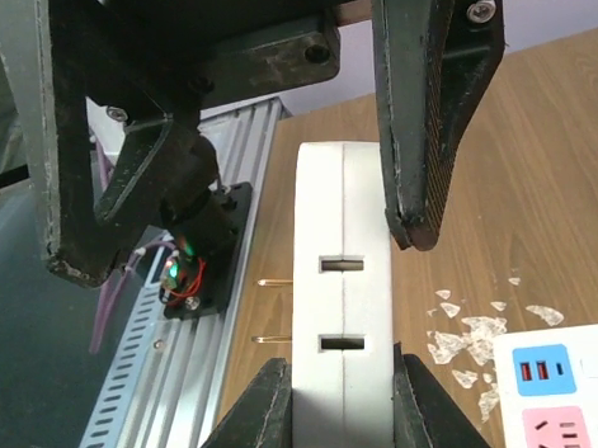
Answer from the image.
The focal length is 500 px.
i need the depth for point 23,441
48.2cm
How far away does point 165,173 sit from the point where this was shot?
14.4cm
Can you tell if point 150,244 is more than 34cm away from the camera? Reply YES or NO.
YES
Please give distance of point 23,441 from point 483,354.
42.2cm
